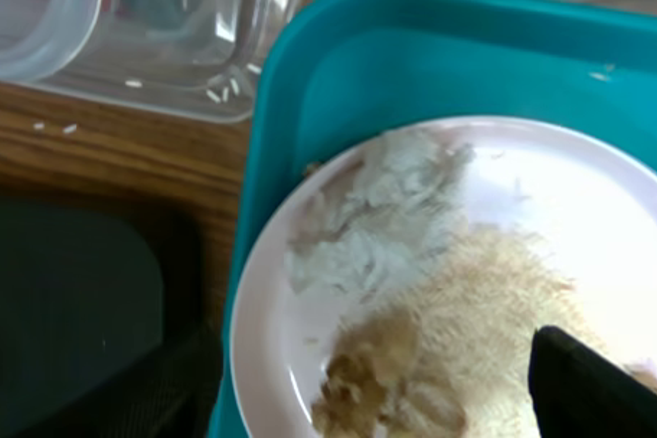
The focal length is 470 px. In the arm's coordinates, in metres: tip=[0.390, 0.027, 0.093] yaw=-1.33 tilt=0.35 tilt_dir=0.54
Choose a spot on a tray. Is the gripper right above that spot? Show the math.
Tray: pixel (409, 49)
Spot straight below the gripper: (399, 237)
Gap right in the picture ≈ 0.002 m
Gap up in the picture ≈ 0.073 m
Picture right, in the arm's axes = (cos(yaw), sin(yaw)) = (cos(-1.33), sin(-1.33)) = (0.238, -0.971)
Picture up, in the arm's axes = (-sin(yaw), cos(yaw)) = (0.971, 0.238)
Move = gap right × picture right + gap up × picture up = 0.002 × (0.238, -0.971) + 0.073 × (0.971, 0.238) = (0.071, 0.015) m
Target = tip + move = (0.390, 0.027) + (0.071, 0.015) = (0.461, 0.042) m
Length of the move = √(0.071² + 0.015²) = 0.073 m
Lined up (within 0.02 m)? 0.073 ≥ 0.02, so no
